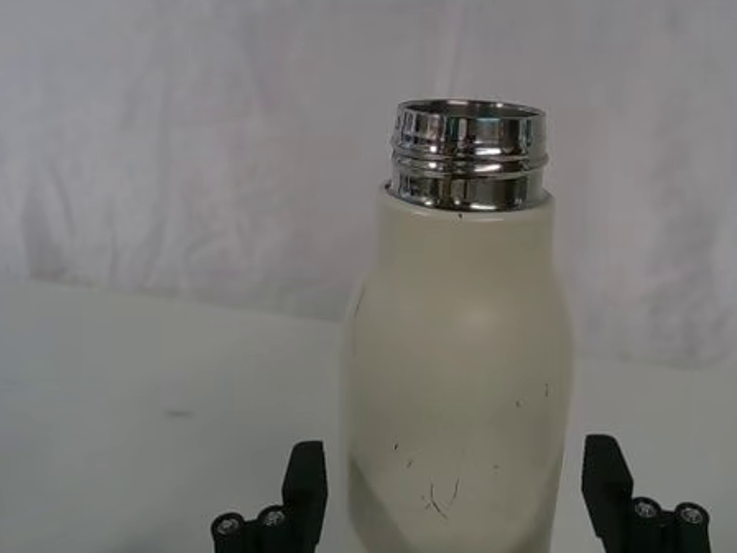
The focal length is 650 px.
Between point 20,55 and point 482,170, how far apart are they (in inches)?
25.82

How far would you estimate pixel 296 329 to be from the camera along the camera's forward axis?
0.564 meters

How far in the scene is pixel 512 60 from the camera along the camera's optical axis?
1.695 ft

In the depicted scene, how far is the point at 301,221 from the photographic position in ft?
2.054

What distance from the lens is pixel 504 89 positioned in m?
0.525

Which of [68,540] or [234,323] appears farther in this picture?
[234,323]

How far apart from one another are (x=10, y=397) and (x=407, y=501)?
388 mm

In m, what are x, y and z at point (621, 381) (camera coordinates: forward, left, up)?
(0.482, -0.193, -0.080)

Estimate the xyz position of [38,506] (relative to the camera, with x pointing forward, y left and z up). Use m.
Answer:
(0.364, 0.174, -0.121)

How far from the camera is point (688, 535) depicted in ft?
0.461

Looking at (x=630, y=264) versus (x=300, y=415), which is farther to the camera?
(x=630, y=264)

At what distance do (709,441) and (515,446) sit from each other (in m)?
0.312

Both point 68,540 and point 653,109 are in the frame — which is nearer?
point 68,540

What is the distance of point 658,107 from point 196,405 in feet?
1.367

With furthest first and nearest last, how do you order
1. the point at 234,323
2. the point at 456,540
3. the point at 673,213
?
1. the point at 234,323
2. the point at 673,213
3. the point at 456,540

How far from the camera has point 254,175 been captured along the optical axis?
625mm

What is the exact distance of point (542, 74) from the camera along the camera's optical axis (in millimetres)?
514

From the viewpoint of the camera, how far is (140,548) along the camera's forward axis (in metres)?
0.334

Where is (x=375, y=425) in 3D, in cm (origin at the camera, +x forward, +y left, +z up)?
(17.0, -0.2, -3.9)

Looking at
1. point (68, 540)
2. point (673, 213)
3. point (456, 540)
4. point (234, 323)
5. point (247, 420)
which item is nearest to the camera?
point (456, 540)

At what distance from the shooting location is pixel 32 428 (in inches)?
16.97

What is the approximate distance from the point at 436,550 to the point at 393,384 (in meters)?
0.049

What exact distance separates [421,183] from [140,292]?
612 mm
